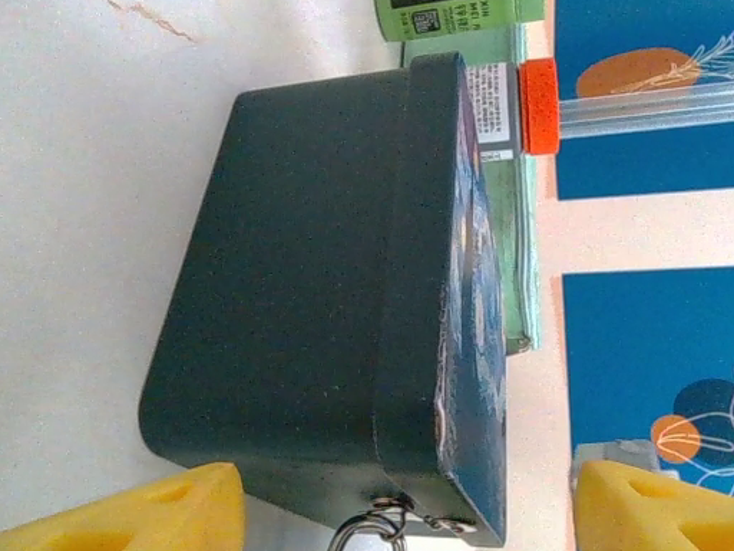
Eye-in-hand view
Depth of the box located at (327, 269) from the viewer in cm?
~14.2 centimeters
Is point (469, 389) nearer than 30 centimeters to the camera or not?
yes
does point (470, 482) sit further than 30 centimeters away from the lens
no
